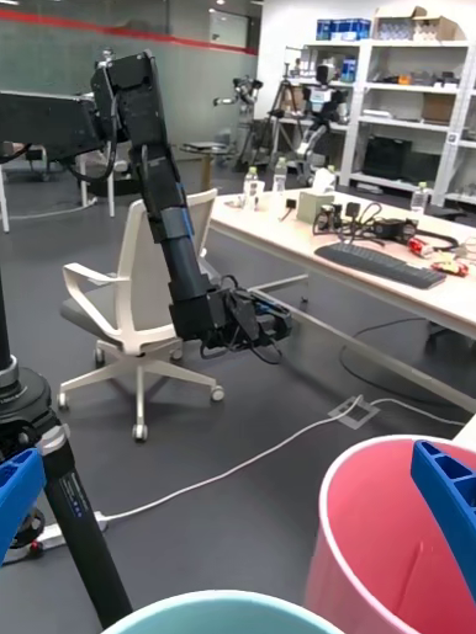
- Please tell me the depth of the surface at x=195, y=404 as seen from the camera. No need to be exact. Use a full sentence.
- The picture puts the surface at x=195, y=404 at a depth of 2.1m.
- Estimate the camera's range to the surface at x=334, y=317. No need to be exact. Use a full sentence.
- From the viewpoint of this photo, the surface at x=334, y=317 is 3.1m away.
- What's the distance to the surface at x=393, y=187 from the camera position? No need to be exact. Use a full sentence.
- From where the picture was taken, the surface at x=393, y=187 is about 7.0m away.
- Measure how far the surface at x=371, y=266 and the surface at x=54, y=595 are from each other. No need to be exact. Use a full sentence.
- The direct distance between the surface at x=371, y=266 and the surface at x=54, y=595 works out to 1.4m.
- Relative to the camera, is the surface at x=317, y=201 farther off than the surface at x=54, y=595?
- yes
